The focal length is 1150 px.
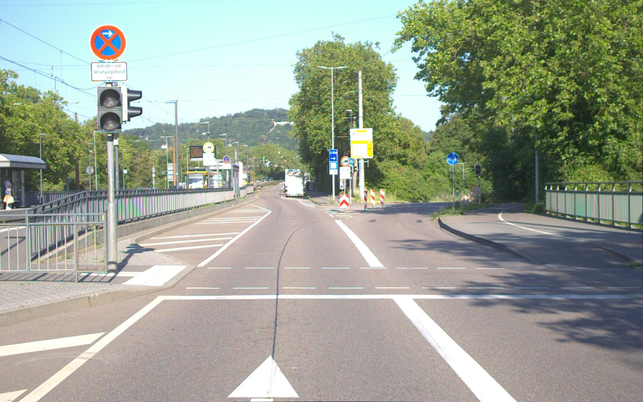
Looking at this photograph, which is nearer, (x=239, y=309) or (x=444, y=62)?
(x=239, y=309)

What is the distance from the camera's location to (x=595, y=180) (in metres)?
45.8

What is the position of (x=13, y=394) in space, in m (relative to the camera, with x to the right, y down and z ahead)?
(-2.25, 1.44, 8.43)

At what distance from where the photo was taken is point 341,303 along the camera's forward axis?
14930mm

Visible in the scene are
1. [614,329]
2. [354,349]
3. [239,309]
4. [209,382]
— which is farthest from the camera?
[239,309]

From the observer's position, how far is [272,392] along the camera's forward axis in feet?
28.0

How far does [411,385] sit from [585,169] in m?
38.9

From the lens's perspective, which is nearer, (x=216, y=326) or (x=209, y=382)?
(x=209, y=382)

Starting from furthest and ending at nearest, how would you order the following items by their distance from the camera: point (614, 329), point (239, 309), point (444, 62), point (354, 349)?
point (444, 62)
point (239, 309)
point (614, 329)
point (354, 349)

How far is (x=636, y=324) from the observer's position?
12.8 metres

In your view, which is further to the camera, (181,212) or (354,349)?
(181,212)

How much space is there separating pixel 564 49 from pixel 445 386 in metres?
40.8

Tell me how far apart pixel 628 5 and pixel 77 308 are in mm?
33320

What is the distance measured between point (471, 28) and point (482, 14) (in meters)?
2.58

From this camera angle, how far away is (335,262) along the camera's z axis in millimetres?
22221

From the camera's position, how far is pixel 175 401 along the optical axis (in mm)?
8179

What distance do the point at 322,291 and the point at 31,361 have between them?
706 centimetres

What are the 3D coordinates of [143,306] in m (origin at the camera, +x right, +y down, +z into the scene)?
(-2.24, 1.39, 14.62)

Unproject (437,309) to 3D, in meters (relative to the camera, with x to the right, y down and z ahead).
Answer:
(1.46, 1.38, 14.21)

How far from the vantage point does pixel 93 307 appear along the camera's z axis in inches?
561

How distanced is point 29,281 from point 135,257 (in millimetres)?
5664

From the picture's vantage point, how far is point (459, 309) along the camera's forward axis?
46.3 ft

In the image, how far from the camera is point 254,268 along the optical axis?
20878 mm
